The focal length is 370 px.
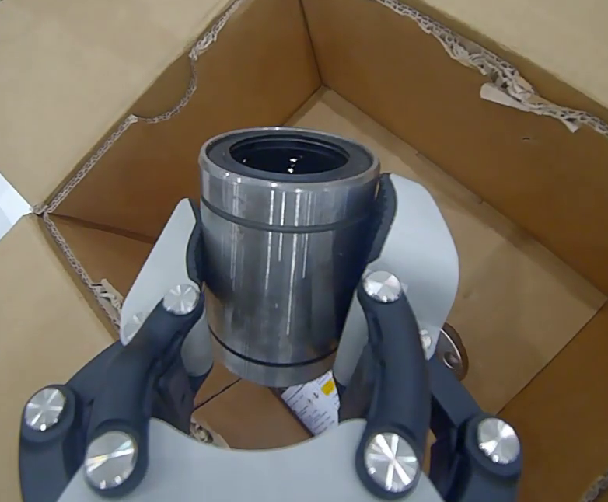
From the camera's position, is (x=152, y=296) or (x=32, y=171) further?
(x=32, y=171)

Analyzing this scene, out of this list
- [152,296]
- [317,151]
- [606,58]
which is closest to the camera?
[152,296]

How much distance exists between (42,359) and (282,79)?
255 millimetres

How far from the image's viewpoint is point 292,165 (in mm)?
122

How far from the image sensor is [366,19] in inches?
8.20

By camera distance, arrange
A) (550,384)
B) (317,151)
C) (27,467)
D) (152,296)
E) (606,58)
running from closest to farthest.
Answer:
(27,467), (152,296), (317,151), (606,58), (550,384)

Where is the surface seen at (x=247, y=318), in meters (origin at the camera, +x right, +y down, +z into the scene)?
(-0.016, 0.019, 0.106)

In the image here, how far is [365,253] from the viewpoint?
0.350ft

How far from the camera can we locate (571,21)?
15.7cm

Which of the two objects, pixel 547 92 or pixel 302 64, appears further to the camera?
pixel 302 64

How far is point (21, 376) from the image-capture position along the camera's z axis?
7.57 inches

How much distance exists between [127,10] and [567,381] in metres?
0.363

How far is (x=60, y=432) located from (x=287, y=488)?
0.043 m

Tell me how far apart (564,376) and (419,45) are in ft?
0.762

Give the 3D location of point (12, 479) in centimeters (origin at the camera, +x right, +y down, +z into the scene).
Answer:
(-14.9, 11.9, 18.3)

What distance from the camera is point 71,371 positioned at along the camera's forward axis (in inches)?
7.47

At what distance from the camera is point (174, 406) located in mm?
83

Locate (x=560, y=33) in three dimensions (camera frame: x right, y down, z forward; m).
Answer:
(0.116, -0.097, 0.159)

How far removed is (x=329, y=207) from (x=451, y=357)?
0.216 m

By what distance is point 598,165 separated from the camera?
17.8cm

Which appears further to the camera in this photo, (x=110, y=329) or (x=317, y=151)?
(x=110, y=329)

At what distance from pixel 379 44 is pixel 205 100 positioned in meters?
0.122

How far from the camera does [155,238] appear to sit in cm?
33.0
